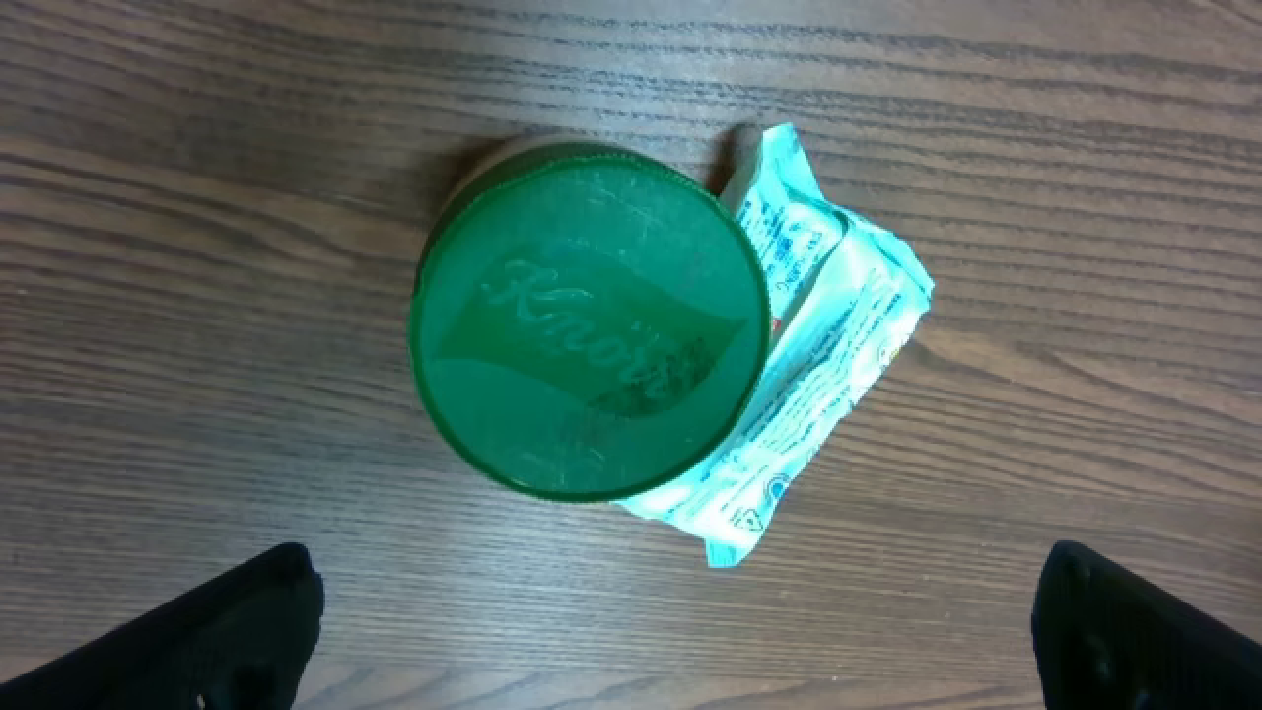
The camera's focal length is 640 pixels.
(1) If the lens is focused on the green-lidded jar, should I tell the photographer to turn the focus nearer or farther to sharpen the teal packet near column 848, row 277?
A: farther B: nearer
Solution: A
(2) Would the teal packet near column 848, row 277 lead if the teal packet near column 848, row 277 and the green-lidded jar got reeled in toward the camera together?
A: yes B: no
Solution: B
(3) Putting the teal packet near column 848, row 277 and the green-lidded jar in a lunchbox without changing their sideways order in the image, on which side does the teal packet near column 848, row 277 end up: left or right?
A: right B: left
Solution: A
(4) If the aim is to nudge the teal packet near column 848, row 277 so it ends up further from the green-lidded jar, should the gripper contact the teal packet near column 848, row 277 on its left or right side from the camera's perspective?
A: left B: right
Solution: A
